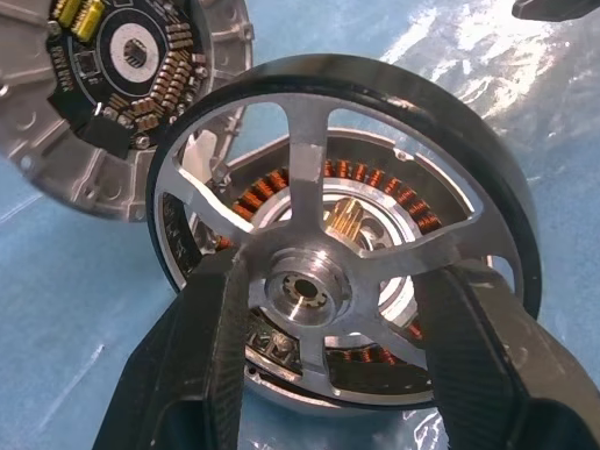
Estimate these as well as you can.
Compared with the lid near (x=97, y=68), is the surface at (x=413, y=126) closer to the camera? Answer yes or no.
yes
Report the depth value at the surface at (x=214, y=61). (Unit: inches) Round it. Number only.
5
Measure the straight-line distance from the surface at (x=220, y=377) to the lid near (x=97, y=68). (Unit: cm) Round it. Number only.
9
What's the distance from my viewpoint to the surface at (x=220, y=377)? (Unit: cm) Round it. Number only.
7
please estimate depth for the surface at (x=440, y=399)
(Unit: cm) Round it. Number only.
8
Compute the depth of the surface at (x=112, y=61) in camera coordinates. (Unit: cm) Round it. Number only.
12
